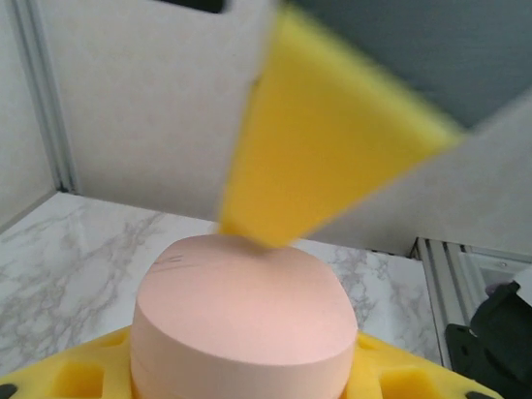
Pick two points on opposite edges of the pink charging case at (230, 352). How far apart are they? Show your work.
Actual size: about 3.5 cm
Endpoints: (132, 334), (348, 374)
Size in pixels = sqrt((348 - 132)^2 + (374 - 334)^2) = 220 px
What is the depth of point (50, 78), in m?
0.70
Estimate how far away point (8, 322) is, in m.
0.49
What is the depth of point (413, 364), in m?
0.07
